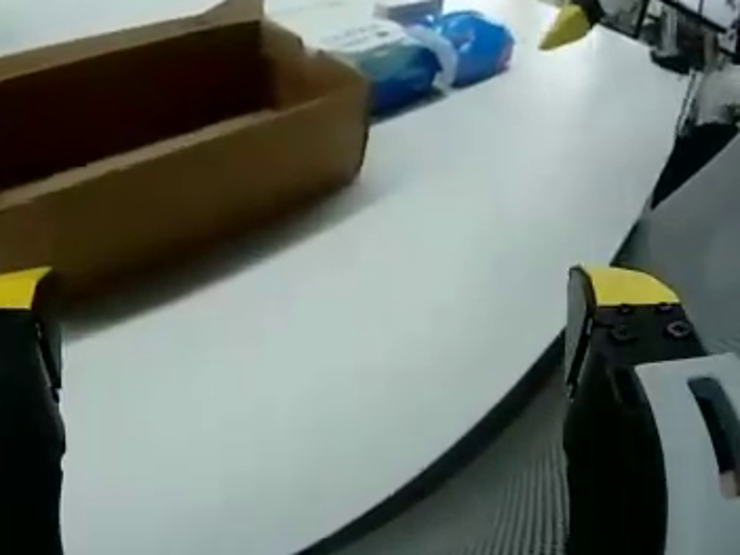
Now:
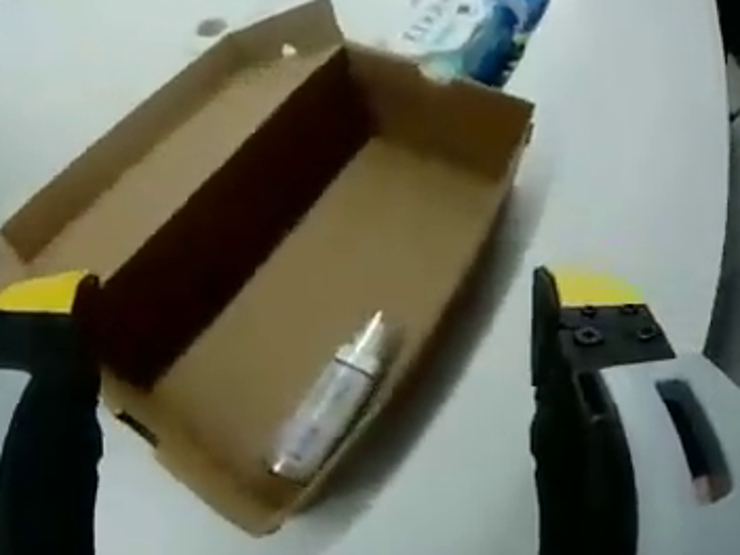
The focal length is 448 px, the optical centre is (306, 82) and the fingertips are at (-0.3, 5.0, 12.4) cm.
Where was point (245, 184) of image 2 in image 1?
[141, 77]
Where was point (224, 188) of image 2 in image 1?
[123, 68]
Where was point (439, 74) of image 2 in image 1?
[312, 45]
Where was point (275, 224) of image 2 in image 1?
[154, 128]
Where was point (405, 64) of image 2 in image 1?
[295, 38]
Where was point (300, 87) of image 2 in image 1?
[208, 30]
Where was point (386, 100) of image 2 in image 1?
[283, 76]
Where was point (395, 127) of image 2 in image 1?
[284, 102]
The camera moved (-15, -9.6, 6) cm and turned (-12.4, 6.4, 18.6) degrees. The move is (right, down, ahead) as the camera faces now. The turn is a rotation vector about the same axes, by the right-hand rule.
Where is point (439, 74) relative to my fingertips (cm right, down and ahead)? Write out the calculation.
Match in image 1: (312, 45)
Lens distortion: small
With the camera's turn undone = (312, 45) rotated by (12.4, -6.4, -18.6) degrees = (233, -47)
Shift in x = 233 - 439 = -206 px
Pixels from centre = 233 - 306 = -73 px
Depth = (focal length * move right - pixels from centre * move ahead) / shift = (448 * (-15) - (-73) * 6) / (-206) = (-6720 - (-438)) / (-206) = -6282 / (-206) = 30.5 cm
Right of the camera ~ 9.3 cm
Down from the camera ~ -0.5 cm
From the fingertips = (right, down, depth) - fingertips = (9.3, -0.5, 30.5) - (-0.3, 5.0, 12.4) = (9.6, -5.5, 18.1) cm
Between the fingers? no
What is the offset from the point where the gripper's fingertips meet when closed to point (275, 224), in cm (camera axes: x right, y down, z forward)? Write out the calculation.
Match in image 1: (154, 128)
Lens distortion: small
With the camera's turn undone = (154, 128) rotated by (12.4, -6.4, -18.6) degrees = (106, 88)
Shift in x = 106 - 275 = -169 px
Pixels from centre = 106 - 306 = -200 px
Depth = (focal length * move right - pixels from centre * move ahead) / shift = (448 * (-15) - (-200) * 6) / (-169) = (-6720 - (-1200)) / (-169) = -5520 / (-169) = 32.7 cm
Right of the camera ~ -2.4 cm
Down from the camera ~ 10.8 cm
From the fingertips = (right, down, depth) - fingertips = (-2.4, 10.8, 32.7) - (-0.3, 5.0, 12.4) = (-2.1, 5.8, 20.3) cm
Between the fingers? no
